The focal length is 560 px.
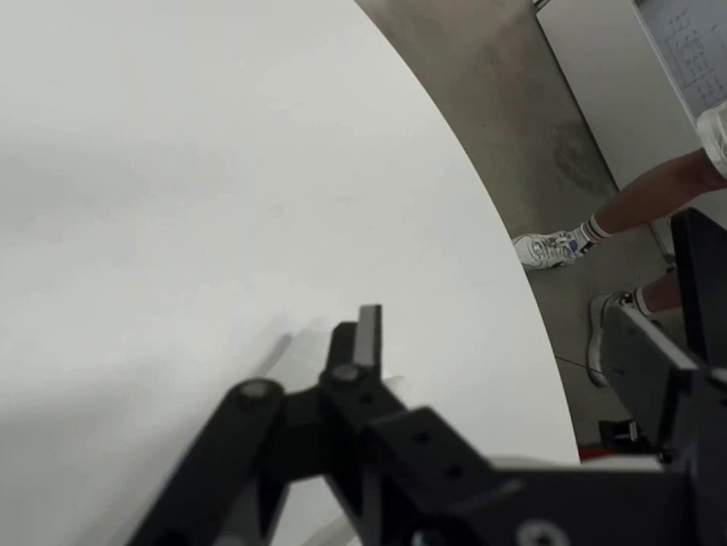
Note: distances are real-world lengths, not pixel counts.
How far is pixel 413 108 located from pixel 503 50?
6.830ft

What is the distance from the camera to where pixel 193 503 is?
0.09 m

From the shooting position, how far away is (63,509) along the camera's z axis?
23.5 cm

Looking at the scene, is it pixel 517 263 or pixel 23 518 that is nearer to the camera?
pixel 23 518

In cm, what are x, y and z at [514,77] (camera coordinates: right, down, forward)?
(61.6, -79.6, 224.1)

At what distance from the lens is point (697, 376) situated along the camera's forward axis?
0.405ft

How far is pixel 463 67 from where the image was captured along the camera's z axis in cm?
207.7

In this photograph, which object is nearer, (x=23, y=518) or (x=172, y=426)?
(x=23, y=518)

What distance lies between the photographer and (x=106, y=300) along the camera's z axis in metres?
0.28

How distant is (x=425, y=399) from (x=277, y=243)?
132 millimetres

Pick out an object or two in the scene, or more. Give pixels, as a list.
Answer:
- person (669, 189)

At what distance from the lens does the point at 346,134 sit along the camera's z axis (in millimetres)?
393

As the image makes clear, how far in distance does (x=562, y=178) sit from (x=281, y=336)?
6.713 ft

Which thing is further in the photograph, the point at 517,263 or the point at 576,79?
the point at 576,79

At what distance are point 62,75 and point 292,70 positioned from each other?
14.2 cm

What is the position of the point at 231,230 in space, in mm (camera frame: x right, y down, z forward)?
(-75, -25, 322)

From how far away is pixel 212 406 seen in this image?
28.0 centimetres

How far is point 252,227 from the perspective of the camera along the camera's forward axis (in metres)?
0.33
